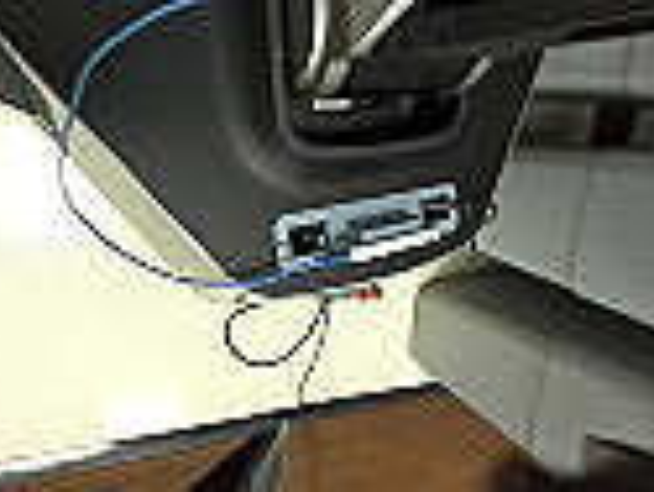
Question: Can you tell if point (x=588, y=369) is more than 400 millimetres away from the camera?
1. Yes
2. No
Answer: 1. Yes

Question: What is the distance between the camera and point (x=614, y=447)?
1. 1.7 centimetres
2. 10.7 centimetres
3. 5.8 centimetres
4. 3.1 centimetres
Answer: 2. 10.7 centimetres

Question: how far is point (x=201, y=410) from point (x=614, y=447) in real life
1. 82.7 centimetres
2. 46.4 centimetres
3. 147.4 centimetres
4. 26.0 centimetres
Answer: 1. 82.7 centimetres

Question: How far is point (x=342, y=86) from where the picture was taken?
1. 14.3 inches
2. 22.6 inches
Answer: 1. 14.3 inches

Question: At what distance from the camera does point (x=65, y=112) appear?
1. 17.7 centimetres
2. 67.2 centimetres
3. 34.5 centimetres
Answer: 3. 34.5 centimetres

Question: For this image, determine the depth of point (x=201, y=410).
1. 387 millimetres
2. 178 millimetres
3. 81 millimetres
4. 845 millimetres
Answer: 4. 845 millimetres

